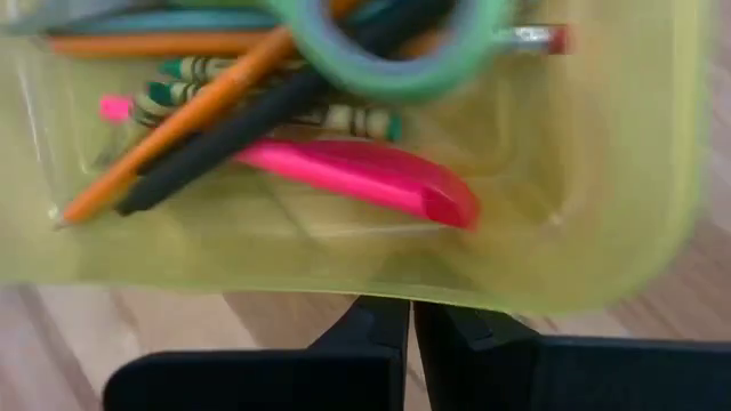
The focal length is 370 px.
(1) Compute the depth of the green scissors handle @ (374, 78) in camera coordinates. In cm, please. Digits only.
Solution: 9.2
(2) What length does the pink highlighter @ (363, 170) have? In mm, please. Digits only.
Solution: 67
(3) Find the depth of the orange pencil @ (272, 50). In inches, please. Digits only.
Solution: 4.1
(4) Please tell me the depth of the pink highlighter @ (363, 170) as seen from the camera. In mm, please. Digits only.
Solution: 104
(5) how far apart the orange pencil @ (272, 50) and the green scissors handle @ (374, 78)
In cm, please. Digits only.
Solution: 3.3
